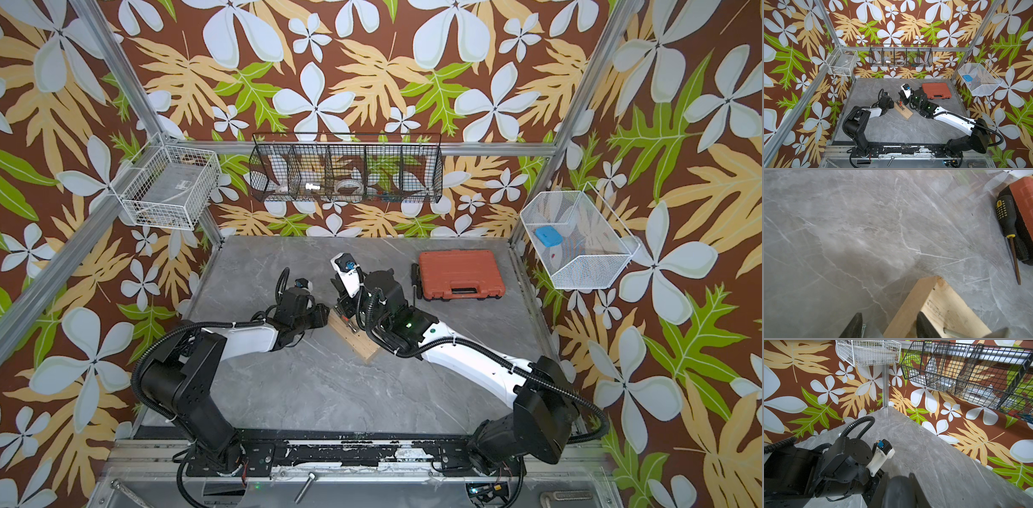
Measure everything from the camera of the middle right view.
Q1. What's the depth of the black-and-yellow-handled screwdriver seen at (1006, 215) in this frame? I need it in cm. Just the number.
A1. 27.9

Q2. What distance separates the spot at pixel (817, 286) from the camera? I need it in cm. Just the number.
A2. 10.6

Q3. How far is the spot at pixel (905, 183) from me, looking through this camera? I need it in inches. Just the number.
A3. 8.0

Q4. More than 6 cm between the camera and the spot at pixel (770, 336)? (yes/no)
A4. Yes.

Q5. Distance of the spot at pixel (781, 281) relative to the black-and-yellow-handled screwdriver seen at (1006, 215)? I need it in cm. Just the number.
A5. 40.9

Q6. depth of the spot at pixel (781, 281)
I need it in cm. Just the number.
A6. 9.6

